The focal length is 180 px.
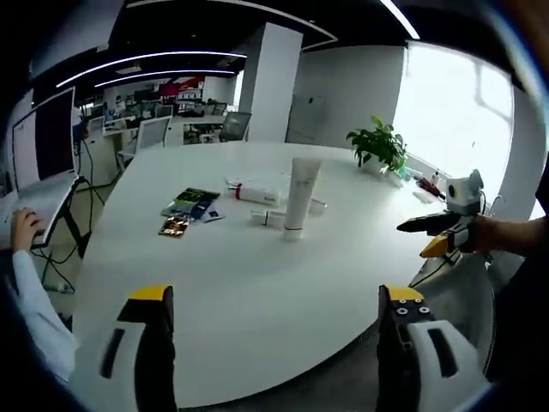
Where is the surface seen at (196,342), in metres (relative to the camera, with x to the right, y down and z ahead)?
(-0.114, 0.192, 0.180)

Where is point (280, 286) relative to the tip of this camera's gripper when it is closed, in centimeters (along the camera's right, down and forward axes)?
(0.6, 9.0, 17.1)

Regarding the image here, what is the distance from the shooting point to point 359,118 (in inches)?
95.64

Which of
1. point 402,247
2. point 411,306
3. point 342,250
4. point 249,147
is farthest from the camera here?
point 249,147

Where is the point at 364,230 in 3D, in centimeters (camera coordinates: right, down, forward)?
(25.2, 7.1, 47.9)

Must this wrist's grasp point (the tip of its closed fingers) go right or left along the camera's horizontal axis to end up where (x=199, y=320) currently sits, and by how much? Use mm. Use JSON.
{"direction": "left", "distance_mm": 115}

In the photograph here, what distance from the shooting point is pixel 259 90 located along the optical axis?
8.087 ft

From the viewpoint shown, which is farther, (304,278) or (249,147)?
(249,147)

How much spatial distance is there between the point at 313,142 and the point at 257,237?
3.352m

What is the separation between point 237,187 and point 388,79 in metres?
2.841

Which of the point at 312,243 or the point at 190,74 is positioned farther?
the point at 190,74

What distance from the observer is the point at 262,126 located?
283.3cm

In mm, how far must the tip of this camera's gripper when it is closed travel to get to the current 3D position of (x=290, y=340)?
170

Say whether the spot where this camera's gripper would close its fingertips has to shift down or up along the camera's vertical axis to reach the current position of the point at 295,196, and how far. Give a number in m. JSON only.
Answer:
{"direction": "up", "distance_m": 0.068}

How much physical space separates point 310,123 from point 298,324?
12.011 feet

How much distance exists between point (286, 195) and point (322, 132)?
3.016 m

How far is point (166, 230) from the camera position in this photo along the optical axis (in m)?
0.356

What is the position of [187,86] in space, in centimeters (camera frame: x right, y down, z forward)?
(-267.5, -353.3, 397.6)

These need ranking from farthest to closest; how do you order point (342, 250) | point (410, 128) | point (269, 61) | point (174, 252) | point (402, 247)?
point (269, 61) → point (410, 128) → point (402, 247) → point (342, 250) → point (174, 252)

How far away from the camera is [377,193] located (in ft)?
2.468

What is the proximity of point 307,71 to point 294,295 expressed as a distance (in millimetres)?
4211

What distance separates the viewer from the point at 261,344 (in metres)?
0.200

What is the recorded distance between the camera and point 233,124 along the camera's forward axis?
213.0 centimetres

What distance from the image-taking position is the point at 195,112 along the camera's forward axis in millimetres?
2625

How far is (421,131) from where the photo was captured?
1695mm

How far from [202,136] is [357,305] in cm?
239.5

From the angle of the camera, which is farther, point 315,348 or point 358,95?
point 358,95
